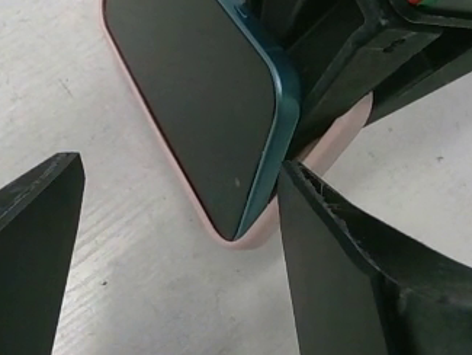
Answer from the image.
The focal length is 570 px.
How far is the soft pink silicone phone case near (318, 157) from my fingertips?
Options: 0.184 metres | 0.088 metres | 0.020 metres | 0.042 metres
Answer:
0.042 metres
